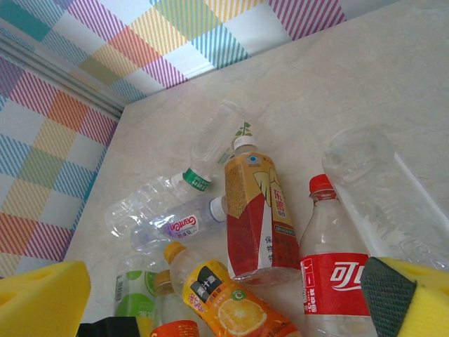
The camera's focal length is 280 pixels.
### Pick the one farther from the gripper's fingertips: the red-labelled cola bottle at pixel [337, 274] or the orange juice bottle at pixel [224, 302]?
[A] the orange juice bottle
[B] the red-labelled cola bottle
A

### Tell me the move, in the camera's own directions (left/right, up/down, forward/back), that brings the orange juice bottle at pixel [224, 302] to where the red-and-gold bottle at pixel [256, 218] is.
[A] 0.032m left, 0.083m down and 0.006m forward
[B] 0.032m right, 0.083m down and 0.006m forward
[C] 0.032m right, 0.083m up and 0.006m forward
[D] 0.032m left, 0.083m up and 0.006m forward
C

